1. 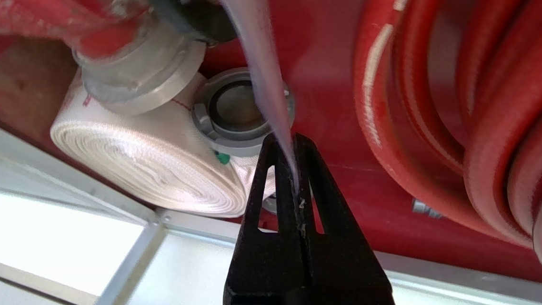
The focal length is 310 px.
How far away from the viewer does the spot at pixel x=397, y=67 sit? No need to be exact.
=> 194 mm.
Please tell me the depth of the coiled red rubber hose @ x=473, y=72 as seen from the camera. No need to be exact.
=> 166 mm.
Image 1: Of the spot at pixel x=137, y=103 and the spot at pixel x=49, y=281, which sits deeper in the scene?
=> The spot at pixel x=49, y=281.
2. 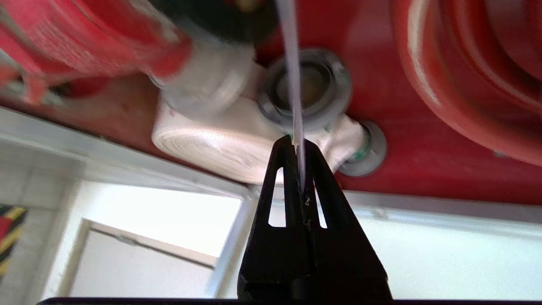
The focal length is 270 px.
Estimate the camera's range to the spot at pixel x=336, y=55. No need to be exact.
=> 300 mm.
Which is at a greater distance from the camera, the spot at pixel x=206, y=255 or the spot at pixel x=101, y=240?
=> The spot at pixel x=101, y=240.
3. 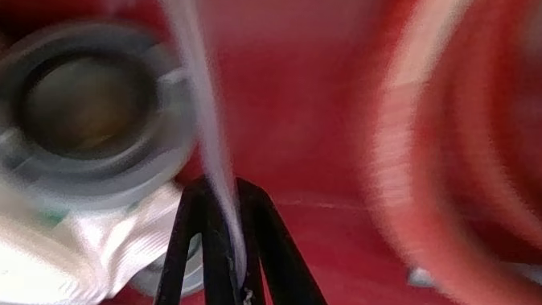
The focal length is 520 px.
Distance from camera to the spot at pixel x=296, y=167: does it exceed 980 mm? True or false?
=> False.
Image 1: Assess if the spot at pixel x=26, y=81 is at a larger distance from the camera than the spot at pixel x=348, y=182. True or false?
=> False.
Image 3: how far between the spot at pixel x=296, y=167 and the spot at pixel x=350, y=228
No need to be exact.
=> 97 mm.
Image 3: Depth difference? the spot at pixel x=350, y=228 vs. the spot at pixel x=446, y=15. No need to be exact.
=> 382 mm.
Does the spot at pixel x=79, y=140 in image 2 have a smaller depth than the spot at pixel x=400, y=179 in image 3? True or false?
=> False.
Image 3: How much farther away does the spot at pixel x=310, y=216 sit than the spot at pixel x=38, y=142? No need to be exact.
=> 274 mm.
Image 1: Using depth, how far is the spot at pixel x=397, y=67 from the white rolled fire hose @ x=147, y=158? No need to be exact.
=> 281 mm.
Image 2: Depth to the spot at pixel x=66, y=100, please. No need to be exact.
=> 301 mm.
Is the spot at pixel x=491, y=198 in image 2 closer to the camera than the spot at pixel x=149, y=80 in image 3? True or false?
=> False.
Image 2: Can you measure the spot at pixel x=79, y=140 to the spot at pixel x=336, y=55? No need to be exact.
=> 306 mm.
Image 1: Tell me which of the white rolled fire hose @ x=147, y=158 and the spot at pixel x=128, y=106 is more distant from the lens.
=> The white rolled fire hose @ x=147, y=158.
